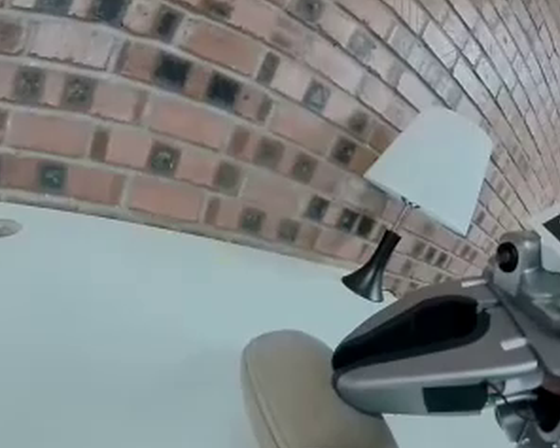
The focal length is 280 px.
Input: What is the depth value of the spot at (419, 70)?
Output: The spot at (419, 70) sits about 535 mm away.
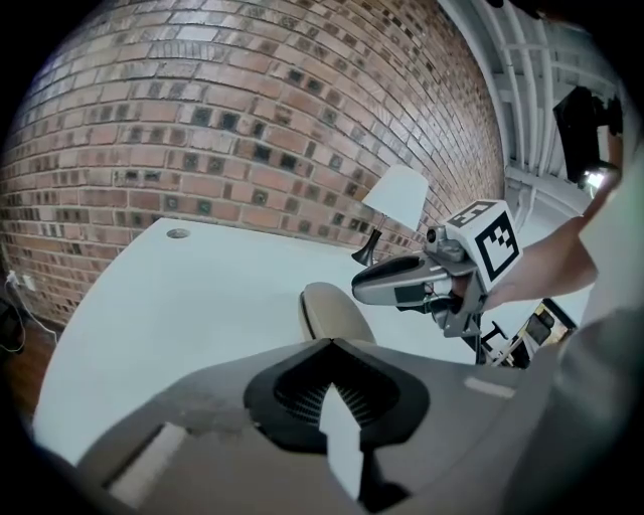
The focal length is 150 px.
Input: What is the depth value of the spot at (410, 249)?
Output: The spot at (410, 249) sits about 881 mm away.
